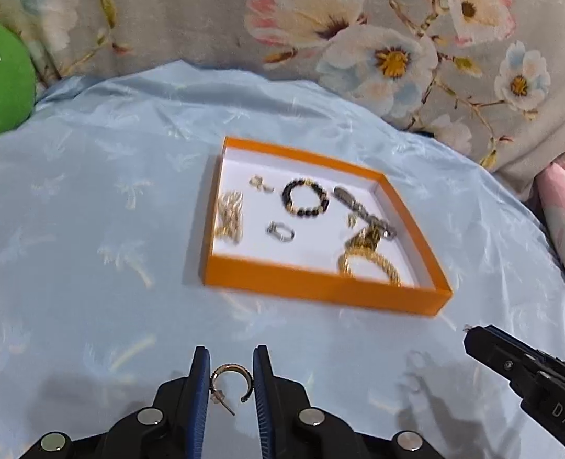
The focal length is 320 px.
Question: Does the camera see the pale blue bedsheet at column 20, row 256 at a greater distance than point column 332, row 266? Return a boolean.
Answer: False

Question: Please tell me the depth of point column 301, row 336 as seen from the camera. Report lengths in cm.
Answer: About 20.7 centimetres.

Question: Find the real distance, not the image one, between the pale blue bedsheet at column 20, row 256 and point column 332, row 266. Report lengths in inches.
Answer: About 10.0 inches.

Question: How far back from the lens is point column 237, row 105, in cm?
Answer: About 45.6 centimetres.

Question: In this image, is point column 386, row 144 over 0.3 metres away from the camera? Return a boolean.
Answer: True

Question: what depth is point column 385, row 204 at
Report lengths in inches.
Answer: About 15.1 inches.

